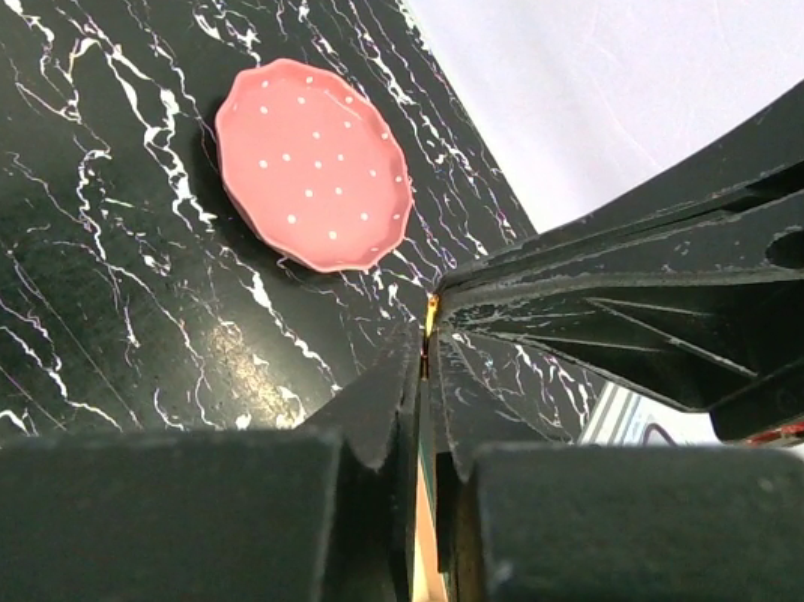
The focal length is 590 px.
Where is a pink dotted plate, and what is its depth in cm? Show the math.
Position in the image: (310, 158)
Endpoints: (239, 75), (383, 255)
Size in pixels = sqrt((383 - 239)^2 + (255 - 75)^2) = 231 px
Actual size: about 19.2 cm
Depth = focal length * actual size / size in pixels = 590 * 19.2 / 231 = 49.0 cm
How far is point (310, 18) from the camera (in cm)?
58.4
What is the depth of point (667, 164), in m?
0.702
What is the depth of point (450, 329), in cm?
14.6
